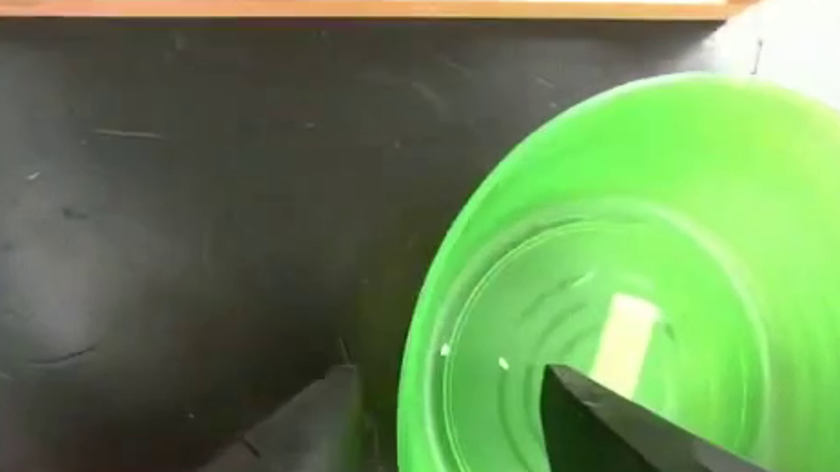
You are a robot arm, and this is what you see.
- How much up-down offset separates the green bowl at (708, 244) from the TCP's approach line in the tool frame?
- up by 21 mm
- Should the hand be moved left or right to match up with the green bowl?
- right
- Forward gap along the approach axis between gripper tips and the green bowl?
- roughly 30 mm
